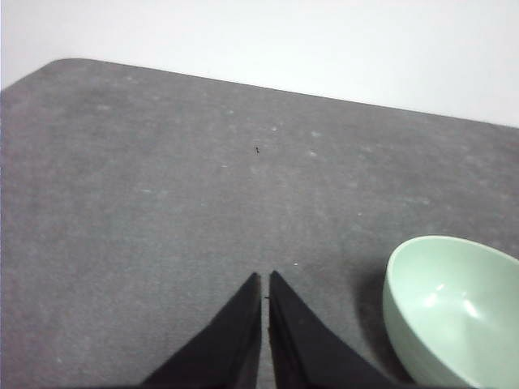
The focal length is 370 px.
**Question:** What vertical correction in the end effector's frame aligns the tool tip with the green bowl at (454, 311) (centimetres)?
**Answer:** down 11.1 cm

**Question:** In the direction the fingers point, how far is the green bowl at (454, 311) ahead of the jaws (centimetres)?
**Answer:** about 12.7 cm

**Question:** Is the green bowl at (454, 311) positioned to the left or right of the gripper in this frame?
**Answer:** right

